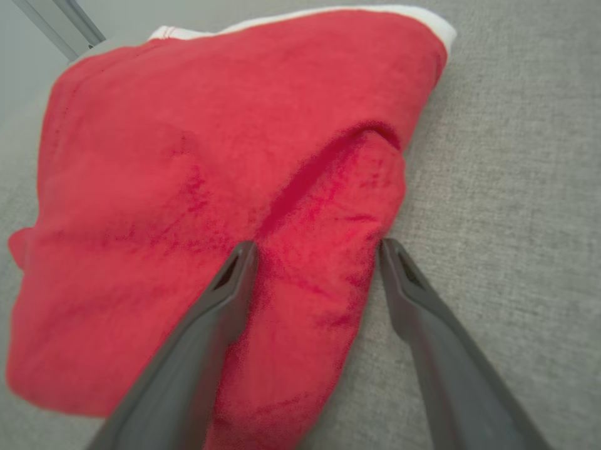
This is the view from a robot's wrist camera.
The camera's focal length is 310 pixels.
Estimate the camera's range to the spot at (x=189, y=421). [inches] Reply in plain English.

The camera sees the spot at (x=189, y=421) at a depth of 2.4in.

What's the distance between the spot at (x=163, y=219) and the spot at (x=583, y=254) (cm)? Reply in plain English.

Between the spot at (x=163, y=219) and the spot at (x=583, y=254), the distance is 12.8cm.

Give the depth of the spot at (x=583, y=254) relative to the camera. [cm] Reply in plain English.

The distance between the lens and the spot at (x=583, y=254) is 8.2cm.

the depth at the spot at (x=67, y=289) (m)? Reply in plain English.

The distance from the camera to the spot at (x=67, y=289) is 0.094m.

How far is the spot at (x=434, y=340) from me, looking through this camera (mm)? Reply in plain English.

The spot at (x=434, y=340) is at a depth of 69mm.

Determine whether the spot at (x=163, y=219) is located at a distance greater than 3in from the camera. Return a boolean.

True

